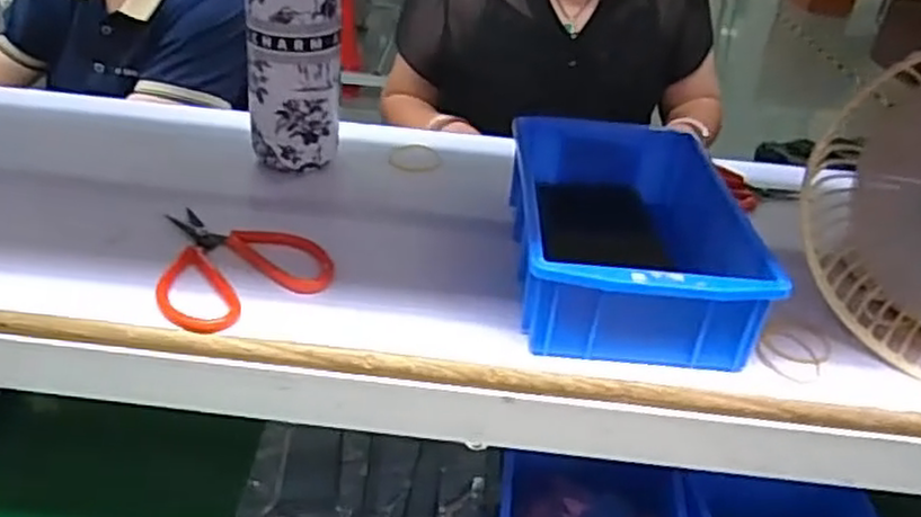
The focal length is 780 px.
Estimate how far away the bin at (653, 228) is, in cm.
49.5
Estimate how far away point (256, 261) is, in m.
0.472
